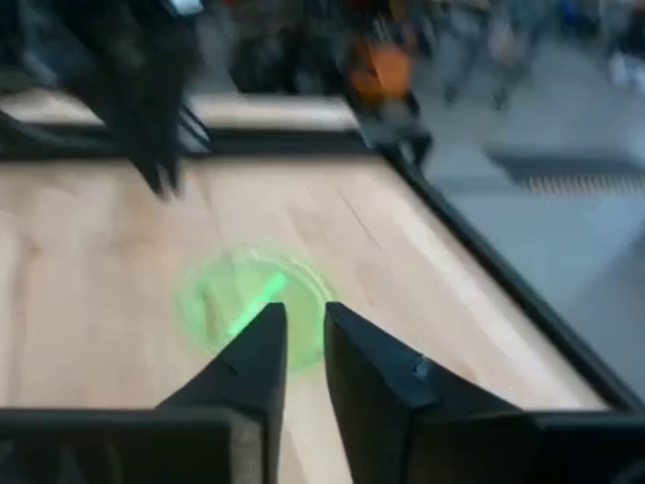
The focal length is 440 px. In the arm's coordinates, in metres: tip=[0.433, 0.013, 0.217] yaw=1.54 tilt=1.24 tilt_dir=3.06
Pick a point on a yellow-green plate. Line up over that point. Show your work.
Yellow-green plate: pixel (251, 299)
Spot straight below the gripper: below the picture
Offset right in the picture ≈ 0.013 m
Offset up in the picture ≈ 0.209 m
Picture right, in the arm's axes = (cos(yaw), sin(yaw)) = (cos(1.54), sin(1.54)) = (0.031, 1.000)
Picture up, in the arm's axes = (-sin(yaw), cos(yaw)) = (-1.000, 0.031)
Move = offset right × picture right + offset up × picture up = 0.013 × (0.031, 1.000) + 0.209 × (-1.000, 0.031) = (-0.209, 0.019) m
Target = tip + move = (0.433, 0.013) + (-0.209, 0.019) = (0.224, 0.032) m
Length of the move = √((-0.209)² + 0.019²) = 0.210 m
Lined up already (within 0.02 m)? 0.210 ≥ 0.02, so no
